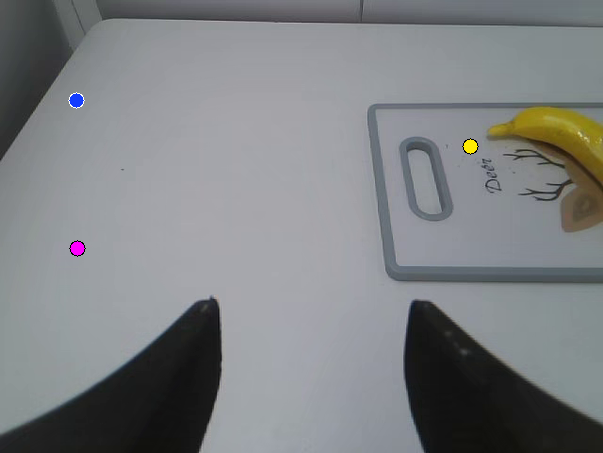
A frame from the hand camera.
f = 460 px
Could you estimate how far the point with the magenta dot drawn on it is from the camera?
413 millimetres.

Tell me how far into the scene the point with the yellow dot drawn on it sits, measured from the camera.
483 millimetres.

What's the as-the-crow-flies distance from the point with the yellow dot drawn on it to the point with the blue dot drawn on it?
452 millimetres.

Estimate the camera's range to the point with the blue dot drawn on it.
553 millimetres.

